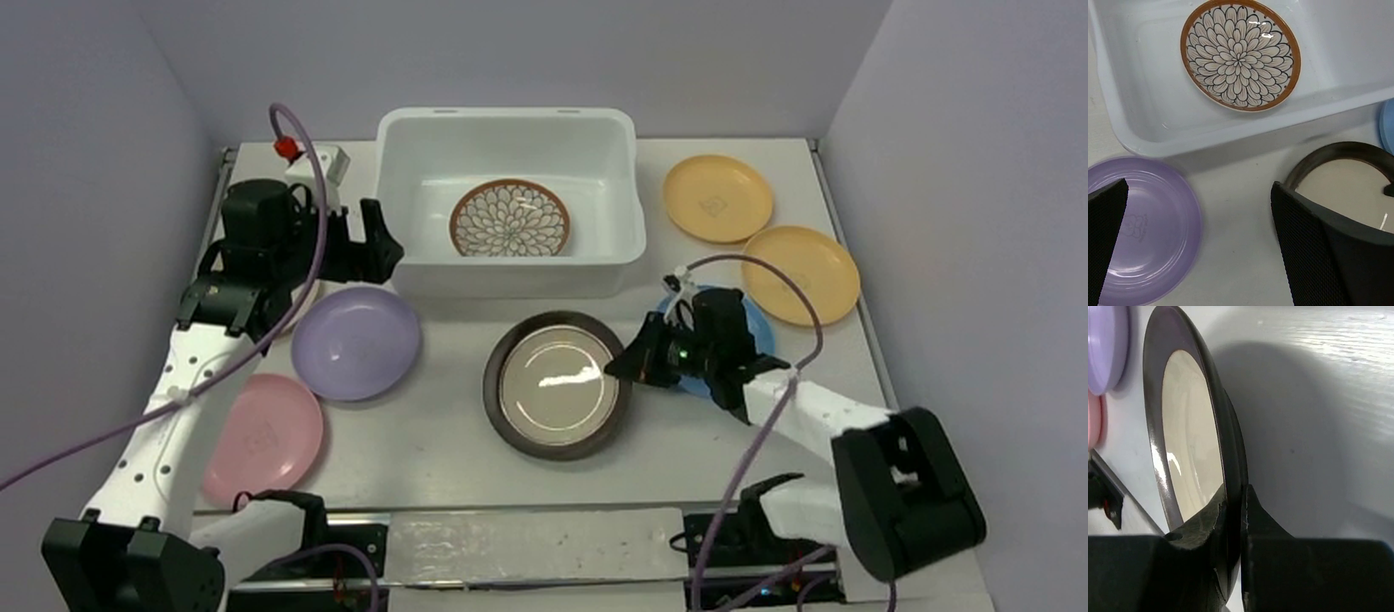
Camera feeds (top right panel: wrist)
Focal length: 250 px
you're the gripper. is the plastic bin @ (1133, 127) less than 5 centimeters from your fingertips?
no
